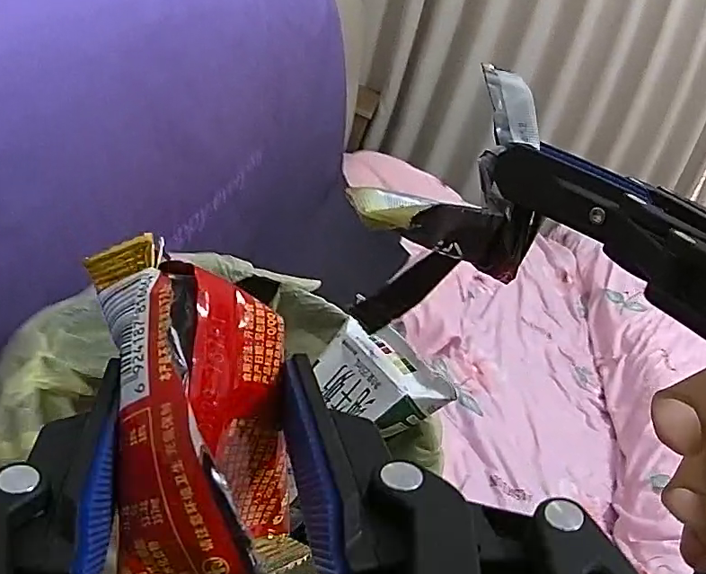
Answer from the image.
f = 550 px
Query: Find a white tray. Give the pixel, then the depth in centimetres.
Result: There isn't a white tray in this view.
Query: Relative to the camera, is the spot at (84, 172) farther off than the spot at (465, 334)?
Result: no
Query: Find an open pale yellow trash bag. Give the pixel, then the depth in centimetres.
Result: (29, 388), 21.9 cm
